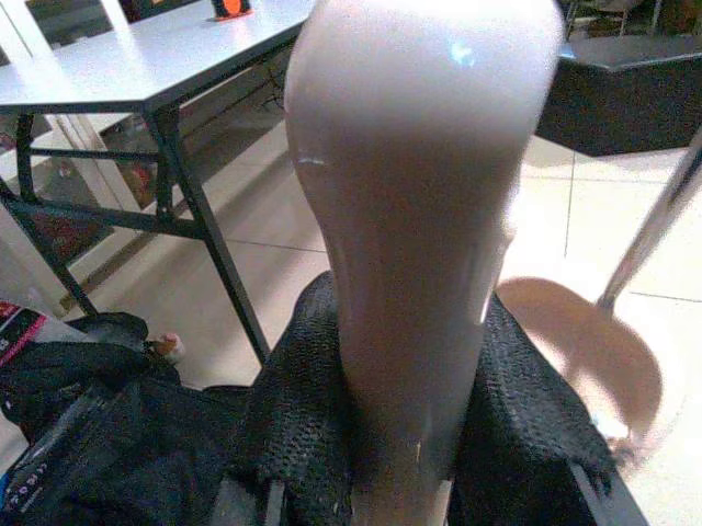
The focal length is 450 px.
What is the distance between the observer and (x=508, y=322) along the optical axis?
71 millimetres

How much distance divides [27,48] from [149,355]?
3.242ft

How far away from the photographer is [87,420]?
750 millimetres

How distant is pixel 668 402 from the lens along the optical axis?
0.433 meters

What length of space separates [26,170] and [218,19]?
0.506m

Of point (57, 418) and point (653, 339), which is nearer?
point (653, 339)

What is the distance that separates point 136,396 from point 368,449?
82.9 centimetres

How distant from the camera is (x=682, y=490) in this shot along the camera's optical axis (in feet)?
2.274

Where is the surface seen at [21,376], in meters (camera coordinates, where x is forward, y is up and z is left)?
(0.765, -0.193, 0.571)

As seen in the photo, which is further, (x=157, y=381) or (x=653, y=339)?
(x=157, y=381)

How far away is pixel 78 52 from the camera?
3.152ft

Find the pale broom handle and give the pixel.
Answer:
(423, 196)

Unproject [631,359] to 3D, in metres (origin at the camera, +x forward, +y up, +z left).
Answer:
(0.471, -0.102, -0.292)

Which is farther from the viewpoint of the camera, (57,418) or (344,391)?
(57,418)

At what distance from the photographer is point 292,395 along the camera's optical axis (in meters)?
0.059

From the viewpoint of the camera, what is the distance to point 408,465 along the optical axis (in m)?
0.066

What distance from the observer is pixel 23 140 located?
0.882 metres

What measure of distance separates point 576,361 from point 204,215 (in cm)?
52.8
